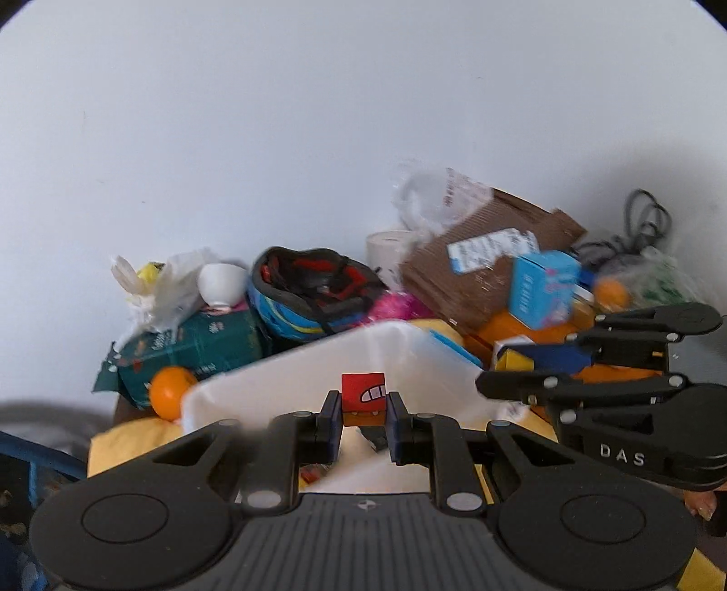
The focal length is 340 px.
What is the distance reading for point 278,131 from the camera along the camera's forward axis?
543mm

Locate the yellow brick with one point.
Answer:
(514, 362)

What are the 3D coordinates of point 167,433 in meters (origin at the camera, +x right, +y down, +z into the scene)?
(-0.273, 0.155, 0.401)

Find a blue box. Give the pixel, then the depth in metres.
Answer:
(540, 290), 0.405 metres

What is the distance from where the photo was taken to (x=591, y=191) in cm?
54.3

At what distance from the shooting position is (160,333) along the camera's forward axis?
1.699 feet

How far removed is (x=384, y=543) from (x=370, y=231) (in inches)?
27.47

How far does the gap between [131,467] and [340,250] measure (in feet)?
2.191

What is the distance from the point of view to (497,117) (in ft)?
2.077

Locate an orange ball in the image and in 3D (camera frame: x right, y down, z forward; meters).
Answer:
(172, 398), at (-0.276, 0.108, 0.430)

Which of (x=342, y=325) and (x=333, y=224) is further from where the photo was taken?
(x=333, y=224)

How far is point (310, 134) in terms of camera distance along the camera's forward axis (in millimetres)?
569

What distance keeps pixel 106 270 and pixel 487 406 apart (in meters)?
0.679

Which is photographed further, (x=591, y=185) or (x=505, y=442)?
(x=591, y=185)

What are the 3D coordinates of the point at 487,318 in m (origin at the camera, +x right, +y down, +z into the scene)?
(0.178, -0.007, 0.463)

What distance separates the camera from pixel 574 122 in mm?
530

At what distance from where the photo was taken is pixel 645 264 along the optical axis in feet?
1.143

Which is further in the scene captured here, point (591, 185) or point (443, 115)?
point (443, 115)

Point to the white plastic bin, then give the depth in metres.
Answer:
[281, 381], 0.351 metres

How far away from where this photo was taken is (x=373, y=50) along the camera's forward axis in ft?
1.701

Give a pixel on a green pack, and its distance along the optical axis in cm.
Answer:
(190,345), 48.3 cm

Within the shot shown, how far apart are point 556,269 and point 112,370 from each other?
2.393ft

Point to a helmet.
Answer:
(314, 290)
